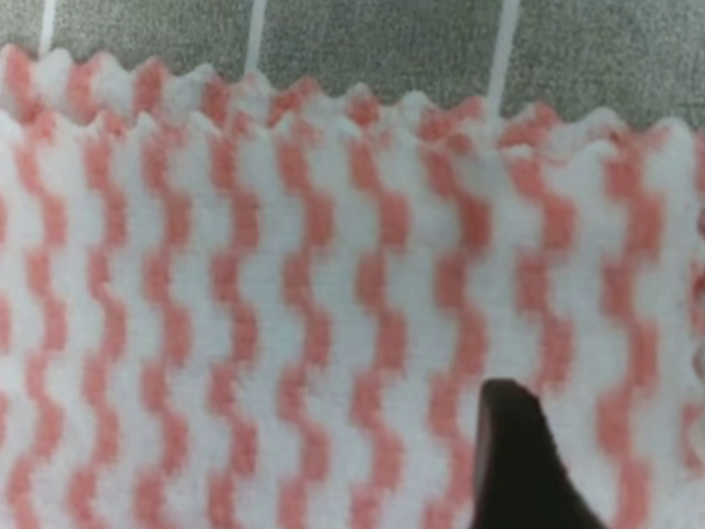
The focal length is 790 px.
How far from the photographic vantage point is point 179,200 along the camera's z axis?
0.520 ft

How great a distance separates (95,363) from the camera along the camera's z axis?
0.546 feet

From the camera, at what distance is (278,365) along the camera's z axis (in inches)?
6.08

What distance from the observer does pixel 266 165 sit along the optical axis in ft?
0.50

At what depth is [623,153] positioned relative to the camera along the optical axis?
135mm

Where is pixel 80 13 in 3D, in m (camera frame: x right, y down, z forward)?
(-0.056, -0.052, 0.163)

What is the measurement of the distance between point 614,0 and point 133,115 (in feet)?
0.30

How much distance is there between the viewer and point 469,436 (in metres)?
0.14

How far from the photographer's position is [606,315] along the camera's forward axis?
5.45 inches

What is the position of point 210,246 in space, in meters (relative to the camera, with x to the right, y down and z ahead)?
(-0.028, -0.004, 0.158)

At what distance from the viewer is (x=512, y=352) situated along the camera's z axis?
0.14m

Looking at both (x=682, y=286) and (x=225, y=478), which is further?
(x=225, y=478)

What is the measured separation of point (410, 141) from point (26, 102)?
0.08 metres

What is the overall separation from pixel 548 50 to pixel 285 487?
95 millimetres

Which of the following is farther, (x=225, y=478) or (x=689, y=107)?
(x=225, y=478)

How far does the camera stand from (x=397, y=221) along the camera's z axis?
146 millimetres

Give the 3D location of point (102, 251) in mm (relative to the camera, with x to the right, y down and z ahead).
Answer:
(-52, -3, 165)

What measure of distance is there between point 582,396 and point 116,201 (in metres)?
0.10

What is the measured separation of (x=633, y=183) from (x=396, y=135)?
42mm
